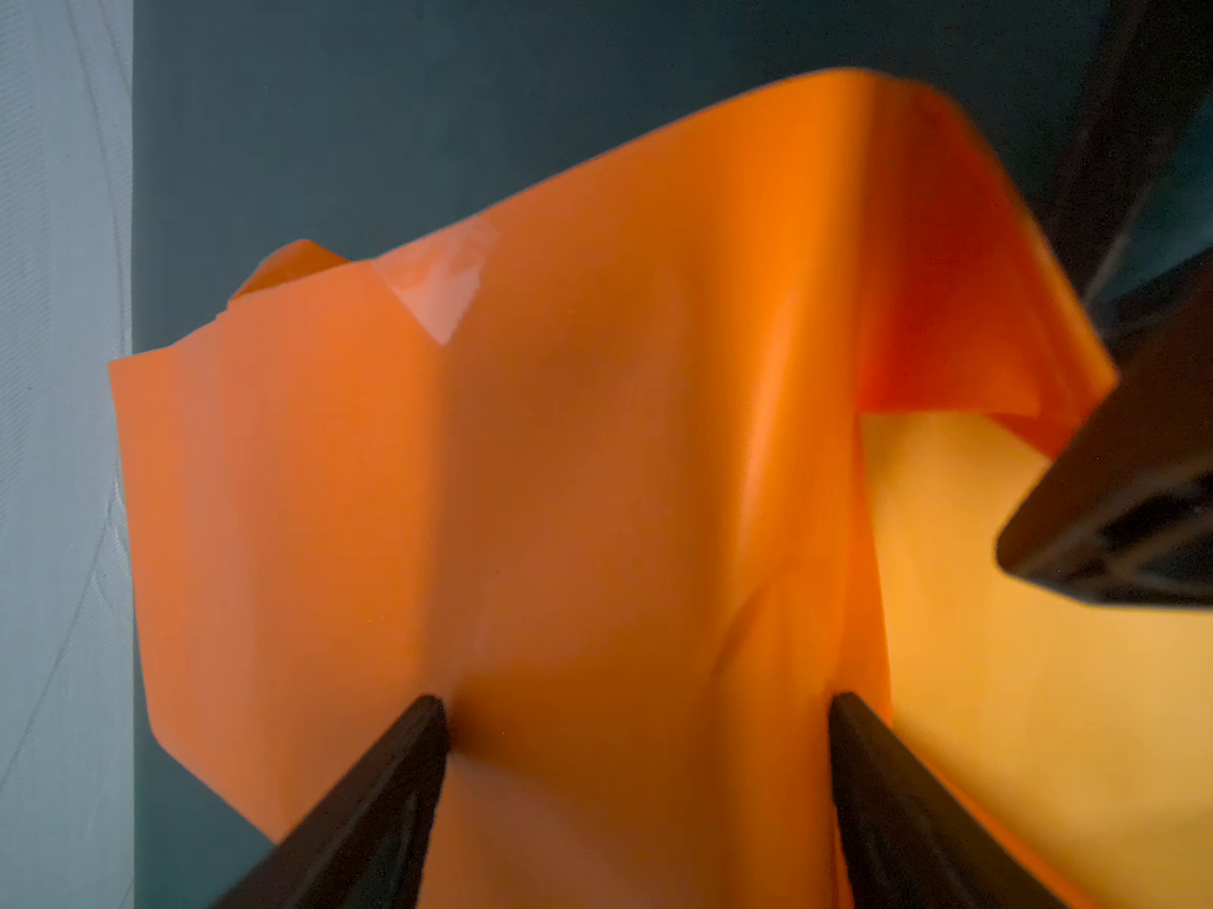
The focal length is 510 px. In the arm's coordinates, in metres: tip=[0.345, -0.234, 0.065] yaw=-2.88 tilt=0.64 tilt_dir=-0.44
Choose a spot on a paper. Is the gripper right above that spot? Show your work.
Paper: pixel (625, 487)
Going straight down, the gripper lands at: (631, 732)
Offset right in the image ≈ 0.008 m
Offset up in the image ≈ 0.045 m
Image right, in the arm's axes = (cos(yaw), sin(yaw)) = (cos(-2.88), sin(-2.88)) = (-0.966, -0.259)
Image up, in the arm's axes = (-sin(yaw), cos(yaw)) = (0.259, -0.966)
Move = offset right · image right + offset up · image up = 0.008 · (-0.966, -0.259) + 0.045 · (0.259, -0.966) = (0.004, -0.046) m
Target = tip + move = (0.345, -0.234) + (0.004, -0.046) = (0.349, -0.280) m
Length of the move = √(0.004² + (-0.046)²) = 0.046 m
Lined up (within 0.02 m)? 0.046 ≥ 0.02, so no
